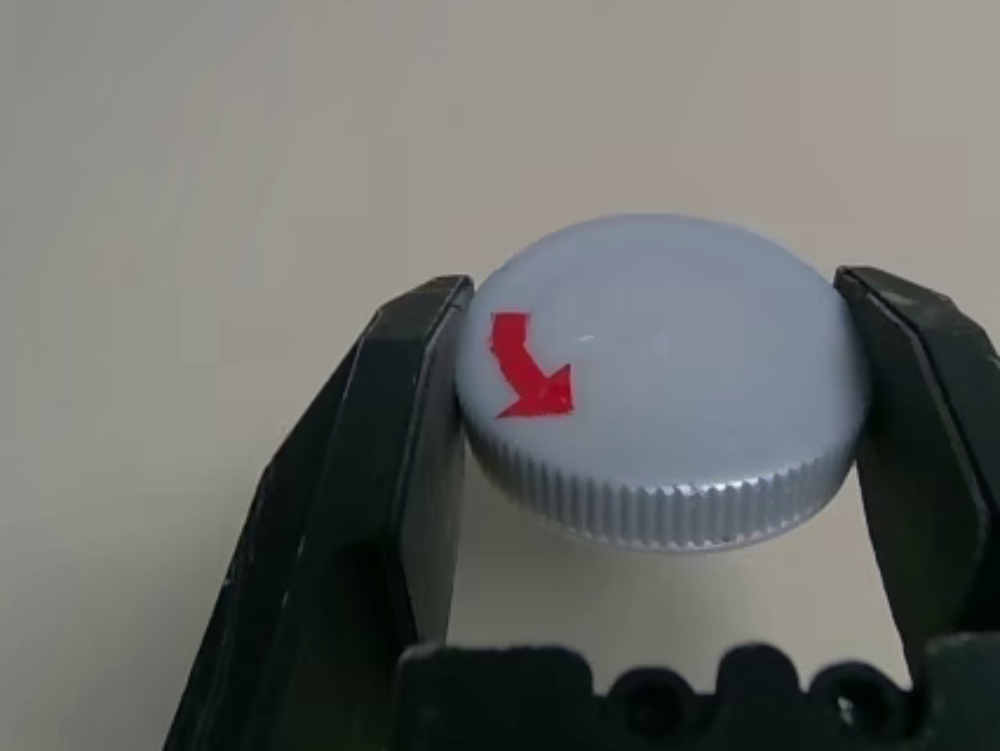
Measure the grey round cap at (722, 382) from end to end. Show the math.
Actual size ≈ 4.8 cm
Edge pixels: (456, 382), (867, 382)
Apparent size = 867 − 456 = 411 px
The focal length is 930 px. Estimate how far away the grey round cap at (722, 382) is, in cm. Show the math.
Depth = focal length × actual size / apparent size = 930 × 4.8 / 411 = 10.9 cm
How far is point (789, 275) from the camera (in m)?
0.118
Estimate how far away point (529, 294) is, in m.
0.117
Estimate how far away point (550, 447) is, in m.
0.099
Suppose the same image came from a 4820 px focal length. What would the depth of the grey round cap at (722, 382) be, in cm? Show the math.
Depth = focal length × actual size / apparent size = 4820 × 4.8 / 411 = 56.3 cm
